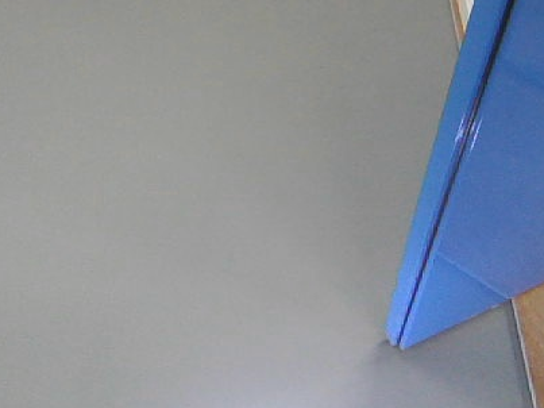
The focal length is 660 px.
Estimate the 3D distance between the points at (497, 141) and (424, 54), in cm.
102.1
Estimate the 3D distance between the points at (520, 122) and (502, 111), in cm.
5.3
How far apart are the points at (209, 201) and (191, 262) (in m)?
0.156
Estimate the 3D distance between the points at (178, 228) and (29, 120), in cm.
53.7
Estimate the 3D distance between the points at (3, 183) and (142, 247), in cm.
40.8
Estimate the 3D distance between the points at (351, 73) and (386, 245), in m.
0.523
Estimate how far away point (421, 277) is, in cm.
106.0
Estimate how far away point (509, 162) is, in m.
0.880
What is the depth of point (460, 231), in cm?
96.7
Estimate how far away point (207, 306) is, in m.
1.368
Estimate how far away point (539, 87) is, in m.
0.766
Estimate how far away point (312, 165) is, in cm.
159.9
